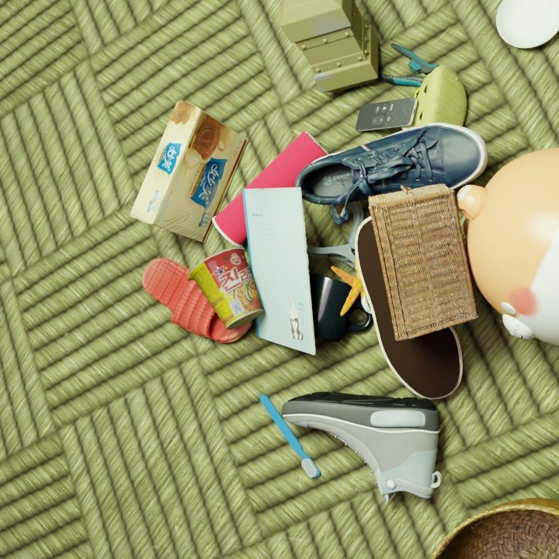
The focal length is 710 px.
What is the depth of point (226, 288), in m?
1.120
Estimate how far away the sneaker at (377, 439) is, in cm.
109.6
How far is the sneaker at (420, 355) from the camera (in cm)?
109.9
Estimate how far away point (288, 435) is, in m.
1.165
